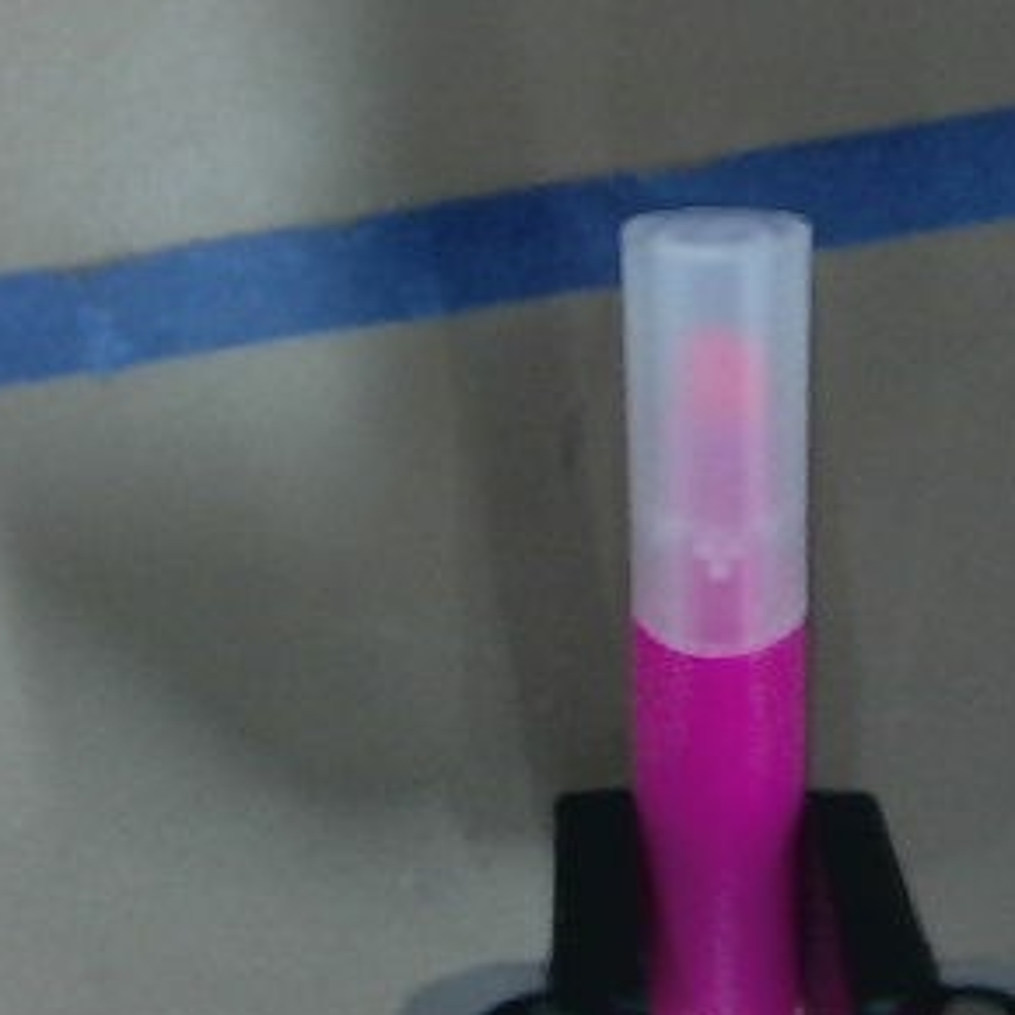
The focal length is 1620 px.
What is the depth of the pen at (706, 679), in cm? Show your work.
Actual size ≈ 1.5 cm
Endpoints: (635, 679), (803, 679)
Size in pixels = 803 - 635 = 168 px
Distance = focal length * actual size / size in pixels = 1620 * 1.5 / 168 = 14.5 cm
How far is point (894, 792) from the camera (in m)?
0.158
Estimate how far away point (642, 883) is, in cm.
14.1
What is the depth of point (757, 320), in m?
0.134
